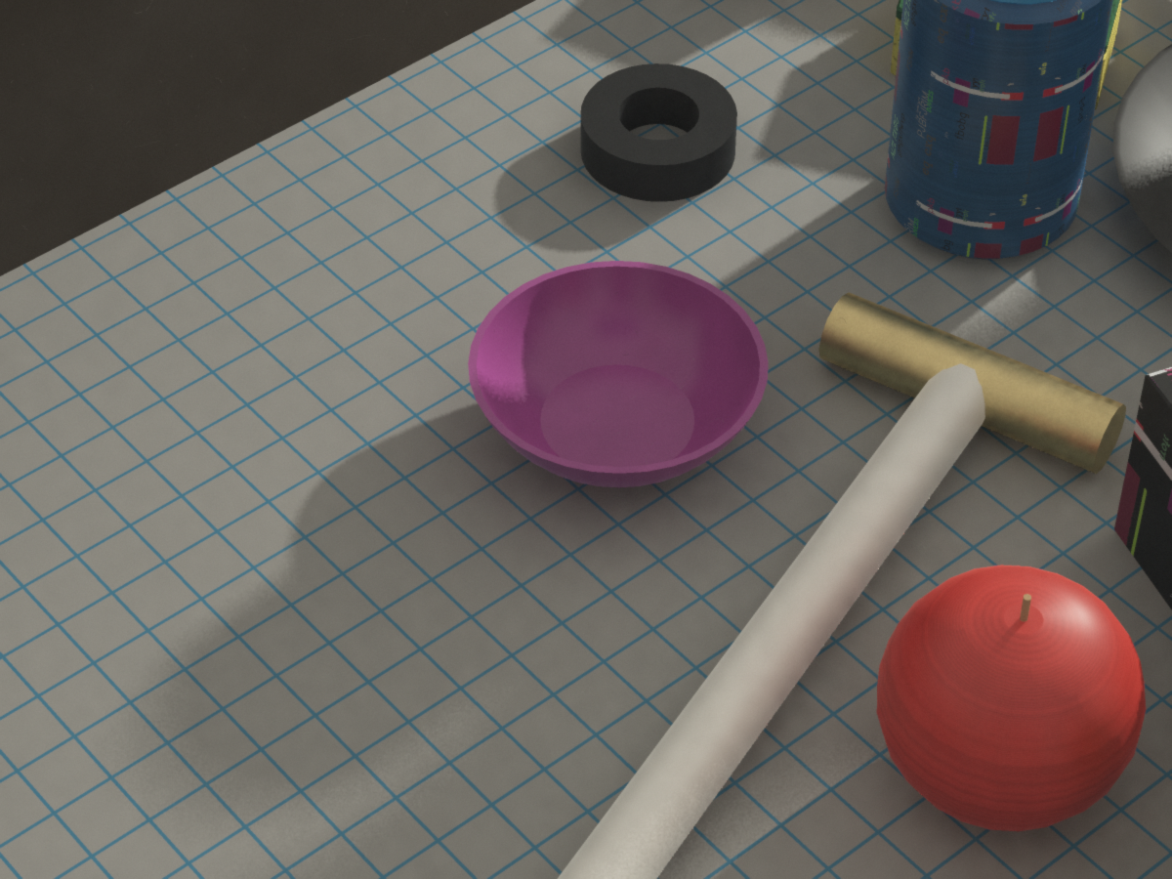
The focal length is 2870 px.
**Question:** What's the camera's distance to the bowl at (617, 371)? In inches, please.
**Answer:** 41.6

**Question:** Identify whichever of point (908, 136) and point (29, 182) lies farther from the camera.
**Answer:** point (29, 182)

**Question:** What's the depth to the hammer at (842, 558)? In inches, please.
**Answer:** 38.0

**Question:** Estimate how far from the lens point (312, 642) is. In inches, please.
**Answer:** 38.3

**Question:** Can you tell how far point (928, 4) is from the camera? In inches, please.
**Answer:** 40.5

